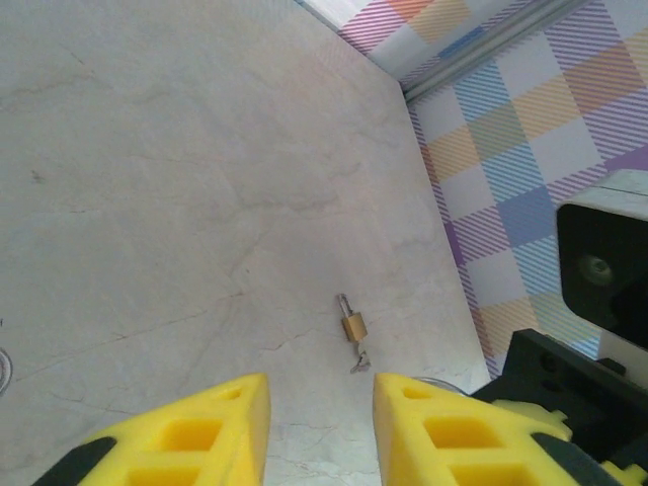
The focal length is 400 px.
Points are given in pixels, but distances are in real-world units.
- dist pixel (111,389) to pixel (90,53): 23 cm
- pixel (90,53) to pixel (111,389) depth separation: 6 cm
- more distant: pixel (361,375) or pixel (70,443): Pixel (361,375)
